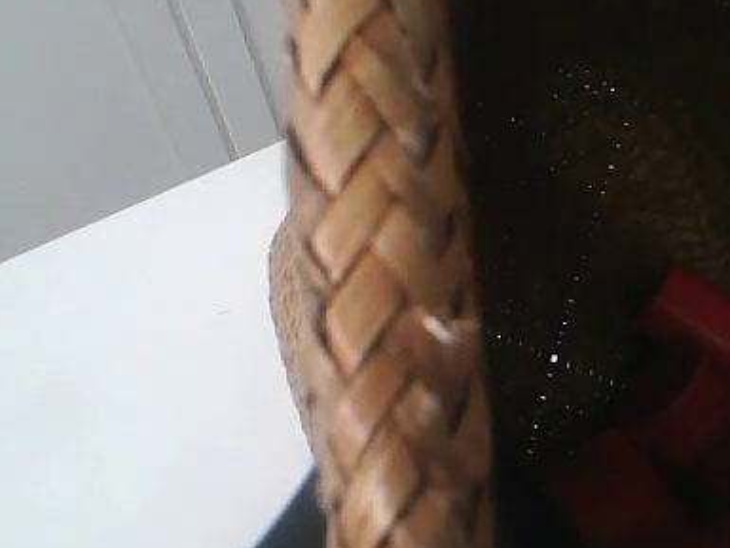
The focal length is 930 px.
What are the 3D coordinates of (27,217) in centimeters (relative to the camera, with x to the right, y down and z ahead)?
(-28.5, -4.9, 80.6)

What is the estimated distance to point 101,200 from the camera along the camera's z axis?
82.0cm

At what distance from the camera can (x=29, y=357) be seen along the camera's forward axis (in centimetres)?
56.5

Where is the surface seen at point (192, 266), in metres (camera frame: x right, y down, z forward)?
(-0.109, -0.005, 0.598)

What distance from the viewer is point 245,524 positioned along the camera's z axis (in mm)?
443

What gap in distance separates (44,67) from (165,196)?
174 mm

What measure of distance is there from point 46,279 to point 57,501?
190 mm

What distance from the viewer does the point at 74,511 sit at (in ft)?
1.544

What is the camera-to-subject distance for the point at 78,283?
0.612 m

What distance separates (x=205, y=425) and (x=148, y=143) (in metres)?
0.382

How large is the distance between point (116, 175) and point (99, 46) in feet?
0.374

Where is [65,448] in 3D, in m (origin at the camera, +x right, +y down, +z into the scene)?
(-0.156, 0.091, 0.502)

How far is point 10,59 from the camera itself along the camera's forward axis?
2.418 feet

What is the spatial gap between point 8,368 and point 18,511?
0.362 feet

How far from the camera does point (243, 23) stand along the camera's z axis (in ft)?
2.583

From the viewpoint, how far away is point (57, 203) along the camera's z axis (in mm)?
808

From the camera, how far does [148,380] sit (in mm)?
528
